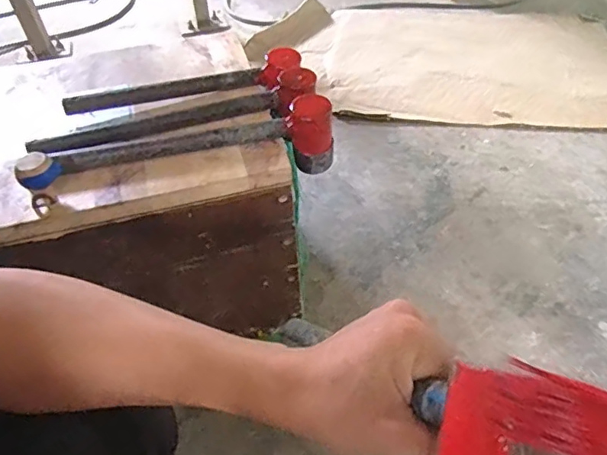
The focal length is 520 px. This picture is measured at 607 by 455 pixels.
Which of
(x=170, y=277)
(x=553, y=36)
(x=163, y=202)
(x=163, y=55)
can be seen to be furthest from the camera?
(x=553, y=36)

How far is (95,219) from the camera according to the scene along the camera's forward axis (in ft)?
1.727

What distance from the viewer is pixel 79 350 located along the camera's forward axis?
0.274 metres

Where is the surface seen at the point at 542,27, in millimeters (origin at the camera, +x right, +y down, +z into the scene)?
(637, -533, 1381)

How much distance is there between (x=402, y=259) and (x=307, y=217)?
0.624ft

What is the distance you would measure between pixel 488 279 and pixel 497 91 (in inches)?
21.48

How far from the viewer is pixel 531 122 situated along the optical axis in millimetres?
1116

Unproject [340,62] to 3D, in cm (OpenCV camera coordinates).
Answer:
(9.4, -41.2, 129.6)

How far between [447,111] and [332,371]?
39.47 inches

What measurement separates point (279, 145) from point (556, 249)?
0.553 meters

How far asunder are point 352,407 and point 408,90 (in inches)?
41.81

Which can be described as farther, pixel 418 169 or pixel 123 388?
pixel 418 169

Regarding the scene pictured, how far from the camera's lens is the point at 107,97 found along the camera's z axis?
62.3 cm

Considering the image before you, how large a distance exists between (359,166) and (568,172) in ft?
1.306

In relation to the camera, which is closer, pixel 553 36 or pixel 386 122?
pixel 386 122

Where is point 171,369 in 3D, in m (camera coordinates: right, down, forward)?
(-0.070, 0.076, 0.280)

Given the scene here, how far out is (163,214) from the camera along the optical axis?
545mm

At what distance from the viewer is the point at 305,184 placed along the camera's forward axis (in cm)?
101.7

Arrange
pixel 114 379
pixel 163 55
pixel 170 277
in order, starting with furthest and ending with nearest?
pixel 163 55, pixel 170 277, pixel 114 379

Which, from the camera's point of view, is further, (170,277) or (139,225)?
(170,277)

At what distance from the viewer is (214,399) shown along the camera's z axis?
0.912 feet

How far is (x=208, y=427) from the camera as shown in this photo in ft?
2.273

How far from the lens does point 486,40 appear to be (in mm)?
1339
